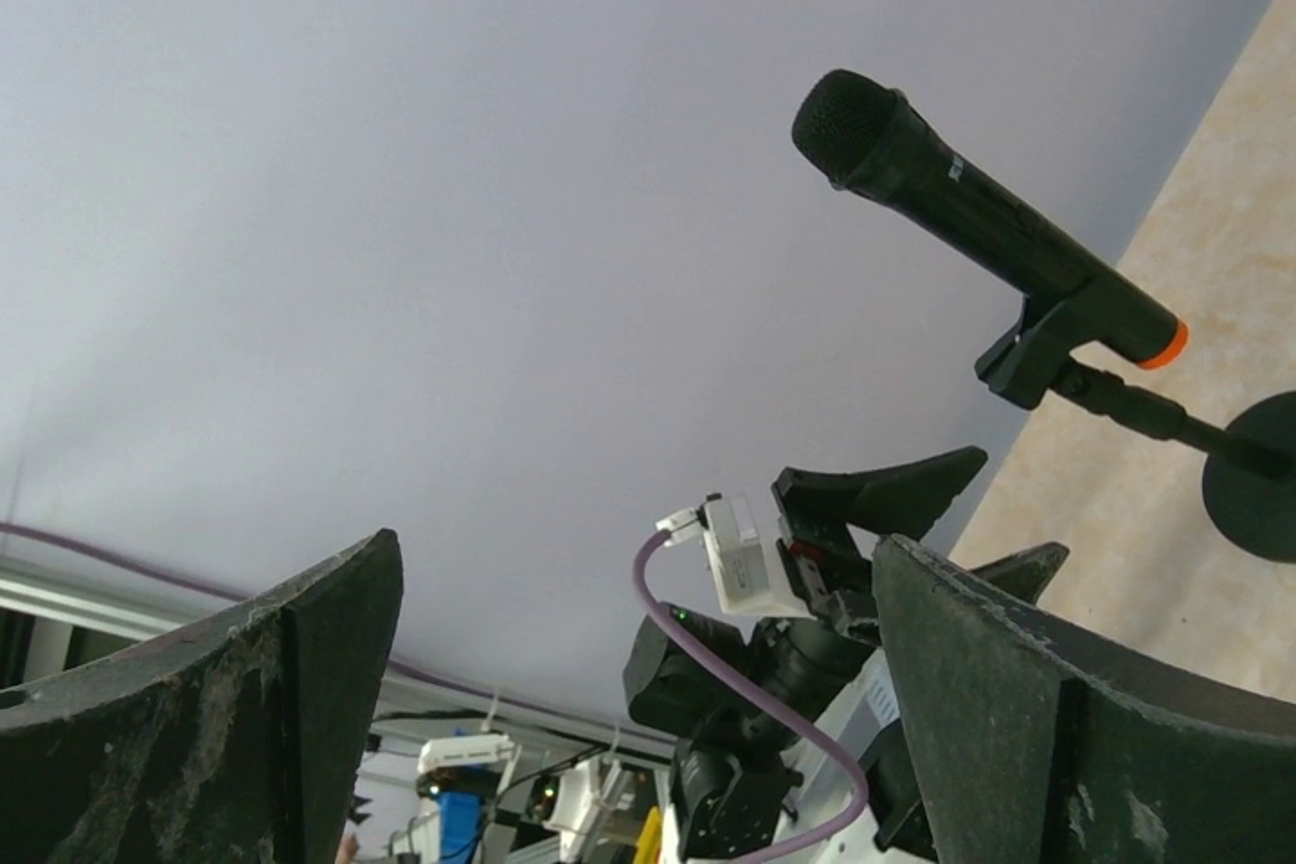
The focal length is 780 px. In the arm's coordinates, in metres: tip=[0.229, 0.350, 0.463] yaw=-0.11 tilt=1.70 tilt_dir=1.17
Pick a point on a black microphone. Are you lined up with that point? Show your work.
Black microphone: at (866, 139)
Going straight down, the gripper lands: right of the picture
Offset right in the picture ≈ 0.067 m (as if seen from straight overhead; perspective puts the point's pixel left of the landing spot)
Offset up in the picture ≈ 0.247 m
Picture right, in the arm's axes = (cos(yaw), sin(yaw)) = (cos(-0.11), sin(-0.11)) = (0.994, -0.110)
Picture up, in the arm's axes = (-sin(yaw), cos(yaw)) = (0.110, 0.994)
Move = offset right * picture right + offset up * picture up = 0.067 * (0.994, -0.110) + 0.247 * (0.110, 0.994) = (0.094, 0.238) m
New position = tip + move = (0.229, 0.350) + (0.094, 0.238) = (0.323, 0.588) m
Distance to move = sqrt(0.094^2 + 0.238^2) = 0.256 m
Lined up (within 0.02 m)? 0.256 >= 0.02, so no
